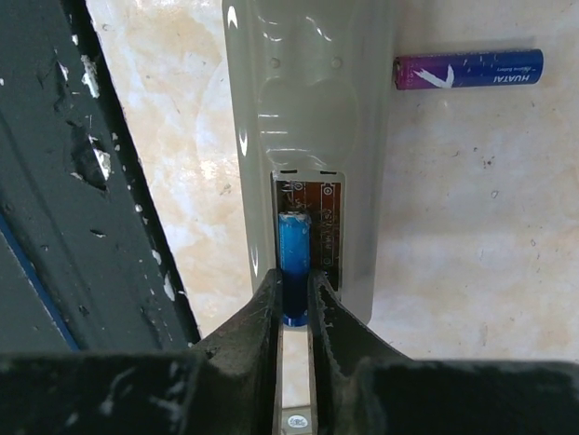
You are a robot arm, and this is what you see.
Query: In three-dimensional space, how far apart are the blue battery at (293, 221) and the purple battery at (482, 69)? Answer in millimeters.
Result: 75 mm
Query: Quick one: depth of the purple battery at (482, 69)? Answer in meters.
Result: 0.121 m
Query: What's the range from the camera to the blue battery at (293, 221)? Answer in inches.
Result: 5.3 in
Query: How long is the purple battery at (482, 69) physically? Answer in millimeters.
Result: 45 mm
